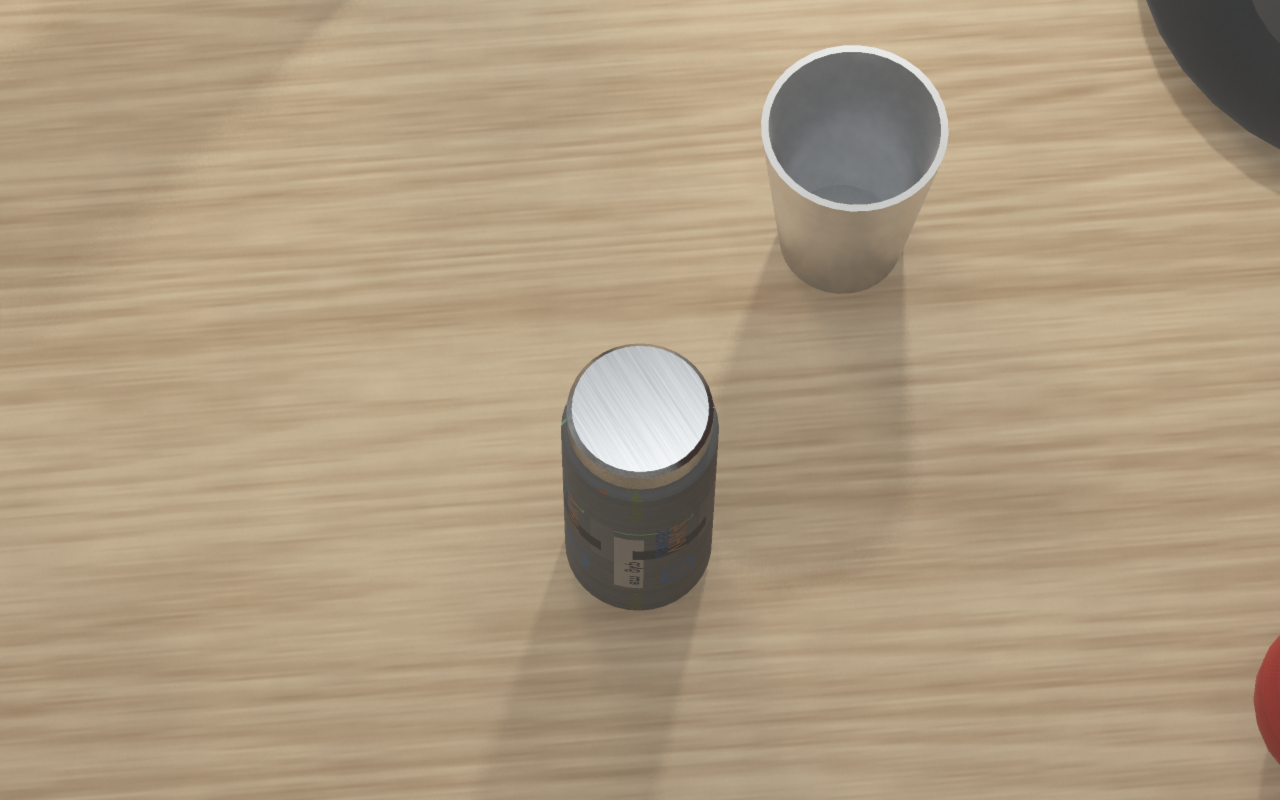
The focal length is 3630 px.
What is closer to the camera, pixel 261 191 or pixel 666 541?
pixel 666 541

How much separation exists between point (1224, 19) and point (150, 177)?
48.4 cm

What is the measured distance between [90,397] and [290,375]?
86mm

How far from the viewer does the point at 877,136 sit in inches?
61.42

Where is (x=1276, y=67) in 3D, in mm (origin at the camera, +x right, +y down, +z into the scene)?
(284, -148, 1619)

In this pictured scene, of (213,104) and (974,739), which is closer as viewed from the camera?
(974,739)

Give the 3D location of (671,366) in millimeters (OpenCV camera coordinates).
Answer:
(12, -13, 1407)

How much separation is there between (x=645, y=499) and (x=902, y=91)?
23.2 centimetres

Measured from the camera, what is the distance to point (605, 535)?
4.746 feet

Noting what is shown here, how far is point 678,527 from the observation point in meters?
1.441

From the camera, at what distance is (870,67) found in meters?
1.520

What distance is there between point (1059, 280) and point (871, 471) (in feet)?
0.405

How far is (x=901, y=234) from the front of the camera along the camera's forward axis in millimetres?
1534

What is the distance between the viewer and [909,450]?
1.552 m

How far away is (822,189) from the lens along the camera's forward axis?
5.242 feet

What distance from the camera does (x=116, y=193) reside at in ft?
5.248
